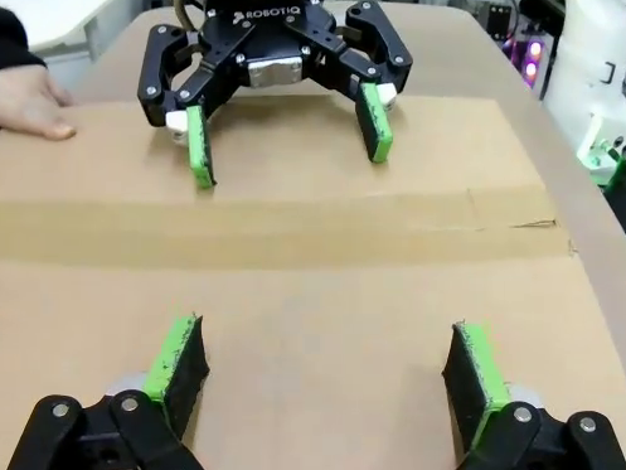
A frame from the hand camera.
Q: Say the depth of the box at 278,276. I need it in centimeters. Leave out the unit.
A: 18.1
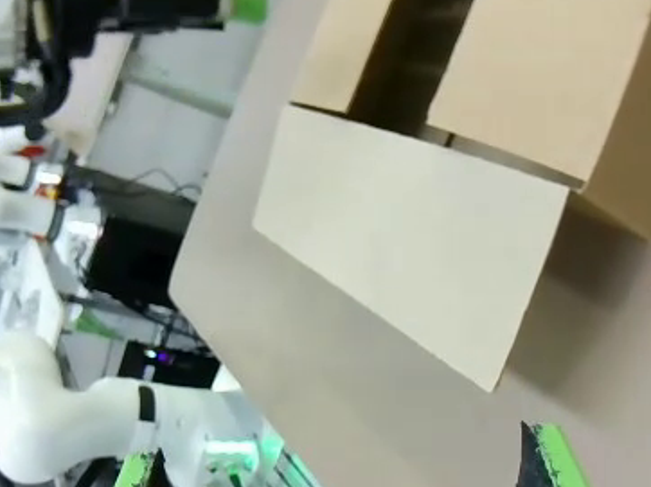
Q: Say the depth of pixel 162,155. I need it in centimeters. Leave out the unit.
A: 361.8
